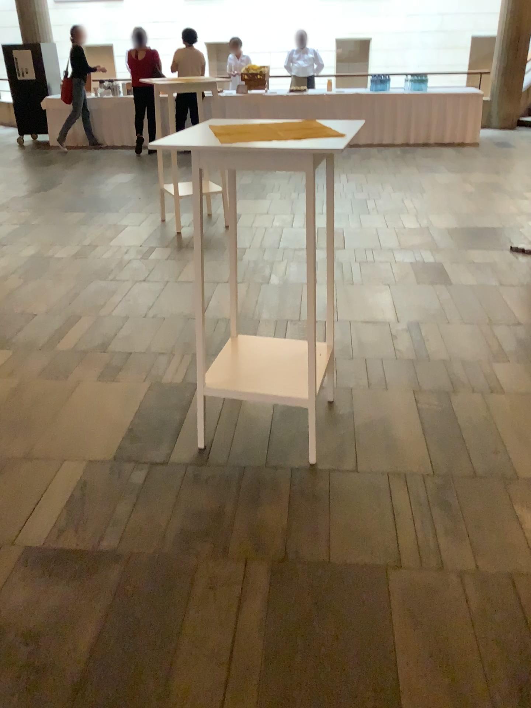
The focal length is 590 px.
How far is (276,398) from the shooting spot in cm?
223

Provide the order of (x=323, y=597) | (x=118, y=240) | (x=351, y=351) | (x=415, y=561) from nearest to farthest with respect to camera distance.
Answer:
1. (x=323, y=597)
2. (x=415, y=561)
3. (x=351, y=351)
4. (x=118, y=240)

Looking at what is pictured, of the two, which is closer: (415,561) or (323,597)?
(323,597)

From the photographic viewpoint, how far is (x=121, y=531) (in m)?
2.00

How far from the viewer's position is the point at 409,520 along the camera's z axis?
2023mm

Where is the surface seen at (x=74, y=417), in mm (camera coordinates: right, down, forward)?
(-852, 292, 2613)

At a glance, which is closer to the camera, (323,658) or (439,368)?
(323,658)

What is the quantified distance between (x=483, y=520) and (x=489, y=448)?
1.41ft

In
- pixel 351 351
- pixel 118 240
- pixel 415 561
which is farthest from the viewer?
pixel 118 240

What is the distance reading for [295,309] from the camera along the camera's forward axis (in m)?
3.60

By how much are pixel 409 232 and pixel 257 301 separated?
181cm

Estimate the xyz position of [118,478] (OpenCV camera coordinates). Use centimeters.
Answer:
(-56, 48, 225)

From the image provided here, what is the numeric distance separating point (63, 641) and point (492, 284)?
3.31 meters

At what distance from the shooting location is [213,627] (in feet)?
5.44

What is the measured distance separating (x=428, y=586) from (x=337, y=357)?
57.0 inches

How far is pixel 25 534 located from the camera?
6.56 feet

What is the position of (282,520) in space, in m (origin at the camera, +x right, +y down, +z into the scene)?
(0.05, 0.58, 2.04)

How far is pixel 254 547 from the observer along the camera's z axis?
1.92 m

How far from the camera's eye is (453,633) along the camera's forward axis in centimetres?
163

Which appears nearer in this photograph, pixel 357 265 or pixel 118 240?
pixel 357 265

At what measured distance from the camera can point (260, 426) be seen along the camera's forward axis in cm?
253

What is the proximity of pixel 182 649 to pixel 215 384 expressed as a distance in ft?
3.24

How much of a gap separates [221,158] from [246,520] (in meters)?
1.21
